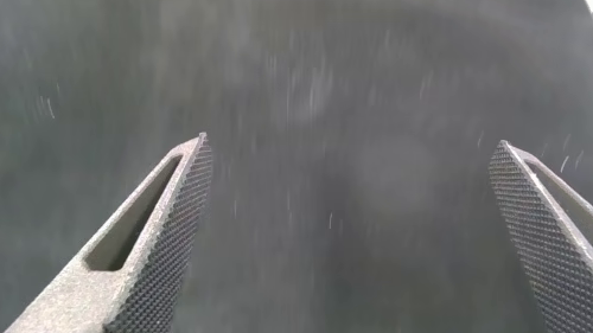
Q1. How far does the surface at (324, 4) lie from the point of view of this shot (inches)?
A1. The depth is 12.0 inches.

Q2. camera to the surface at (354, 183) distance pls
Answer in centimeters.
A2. Close to 23.5 centimeters.

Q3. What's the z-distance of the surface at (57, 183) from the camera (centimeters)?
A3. 22.3 centimeters.

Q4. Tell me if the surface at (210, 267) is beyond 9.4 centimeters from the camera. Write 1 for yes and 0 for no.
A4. 1

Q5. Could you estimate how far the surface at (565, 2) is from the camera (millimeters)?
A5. Looks like 331 millimeters.

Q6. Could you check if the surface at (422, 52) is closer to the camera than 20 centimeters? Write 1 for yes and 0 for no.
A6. 0

